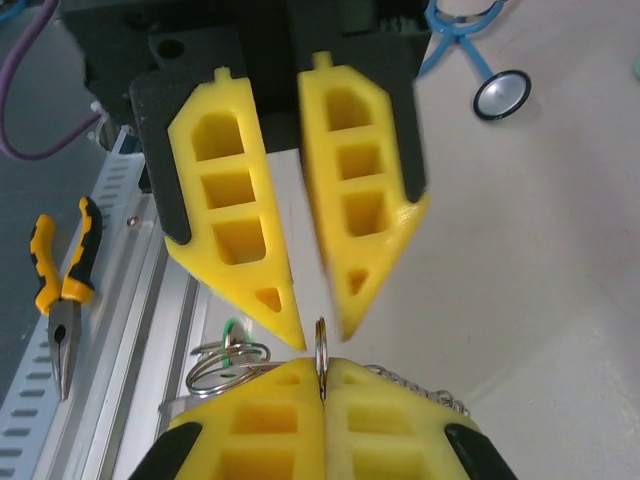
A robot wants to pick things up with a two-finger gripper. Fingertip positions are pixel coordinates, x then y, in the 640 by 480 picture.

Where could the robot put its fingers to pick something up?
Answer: [[34, 308], [110, 280]]

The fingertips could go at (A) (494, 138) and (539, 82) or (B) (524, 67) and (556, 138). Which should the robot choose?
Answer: A

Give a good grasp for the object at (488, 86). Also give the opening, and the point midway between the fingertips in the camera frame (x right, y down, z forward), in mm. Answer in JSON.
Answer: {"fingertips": [[458, 85], [548, 116]], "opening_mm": 79, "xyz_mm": [154, -117, 327]}

